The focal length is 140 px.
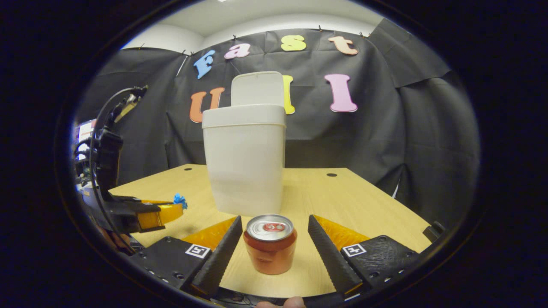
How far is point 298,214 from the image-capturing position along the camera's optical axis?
1.086 feet

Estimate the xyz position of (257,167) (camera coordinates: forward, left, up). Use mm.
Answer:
(297, 40, -22)

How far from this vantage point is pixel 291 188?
0.518m

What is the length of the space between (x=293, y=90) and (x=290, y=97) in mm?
54

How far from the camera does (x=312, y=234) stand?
0.121m

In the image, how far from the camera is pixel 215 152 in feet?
0.964

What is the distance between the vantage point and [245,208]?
1.071ft

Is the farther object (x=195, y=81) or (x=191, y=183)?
(x=195, y=81)

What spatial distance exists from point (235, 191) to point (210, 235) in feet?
0.733

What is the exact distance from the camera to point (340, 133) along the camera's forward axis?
28.23 inches

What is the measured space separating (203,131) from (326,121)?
2.152ft

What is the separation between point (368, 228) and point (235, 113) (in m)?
0.422

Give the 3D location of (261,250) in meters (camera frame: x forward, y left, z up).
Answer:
(0.115, 0.015, -0.111)

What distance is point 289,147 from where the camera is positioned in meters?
0.795

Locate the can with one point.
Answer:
[270,244]

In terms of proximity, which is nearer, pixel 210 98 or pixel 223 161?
pixel 223 161

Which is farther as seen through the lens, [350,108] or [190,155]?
[190,155]

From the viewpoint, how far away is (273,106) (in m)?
0.263
